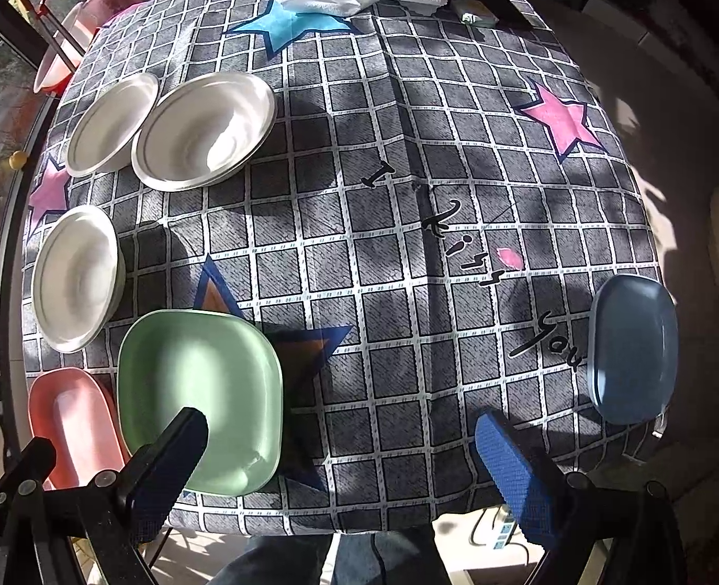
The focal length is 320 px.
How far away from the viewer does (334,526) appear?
21.2 cm

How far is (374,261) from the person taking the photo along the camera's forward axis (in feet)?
0.85

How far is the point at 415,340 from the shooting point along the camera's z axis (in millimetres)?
247

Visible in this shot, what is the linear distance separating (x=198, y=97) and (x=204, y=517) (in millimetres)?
397

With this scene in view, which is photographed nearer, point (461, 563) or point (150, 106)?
point (150, 106)

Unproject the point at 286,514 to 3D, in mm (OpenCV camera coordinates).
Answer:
(-58, 181, 214)

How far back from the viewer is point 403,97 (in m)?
0.28

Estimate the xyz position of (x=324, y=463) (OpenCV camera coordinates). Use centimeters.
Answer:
(-2.7, 13.7, 23.2)

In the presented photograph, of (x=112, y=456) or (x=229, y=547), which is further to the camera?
(x=229, y=547)

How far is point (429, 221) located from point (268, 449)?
224mm

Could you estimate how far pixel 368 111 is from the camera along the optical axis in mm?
280

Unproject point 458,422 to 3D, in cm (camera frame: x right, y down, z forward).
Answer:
(8.2, 10.4, 24.0)

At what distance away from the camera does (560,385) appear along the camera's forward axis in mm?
248

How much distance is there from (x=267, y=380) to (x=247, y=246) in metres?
0.11

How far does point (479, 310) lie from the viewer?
25.7 cm

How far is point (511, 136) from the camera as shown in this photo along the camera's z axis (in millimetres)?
284

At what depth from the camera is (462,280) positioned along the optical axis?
26.0 cm

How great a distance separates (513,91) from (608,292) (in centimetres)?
24.5

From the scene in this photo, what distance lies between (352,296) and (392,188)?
0.317 feet

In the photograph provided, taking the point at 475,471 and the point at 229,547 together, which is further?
the point at 229,547

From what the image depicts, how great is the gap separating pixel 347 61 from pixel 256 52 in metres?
0.11
